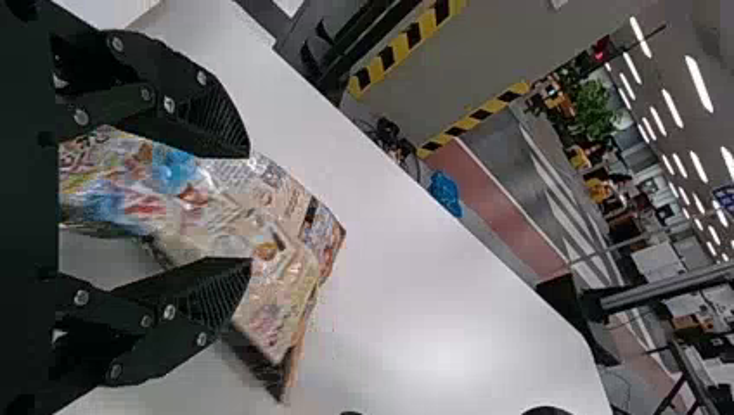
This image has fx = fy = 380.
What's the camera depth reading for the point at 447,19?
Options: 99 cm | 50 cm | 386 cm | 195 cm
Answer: 195 cm
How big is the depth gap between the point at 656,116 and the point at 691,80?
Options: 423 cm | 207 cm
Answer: 207 cm
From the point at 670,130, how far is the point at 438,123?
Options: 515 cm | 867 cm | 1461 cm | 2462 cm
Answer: 867 cm
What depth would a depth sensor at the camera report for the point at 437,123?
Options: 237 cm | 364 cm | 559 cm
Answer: 237 cm
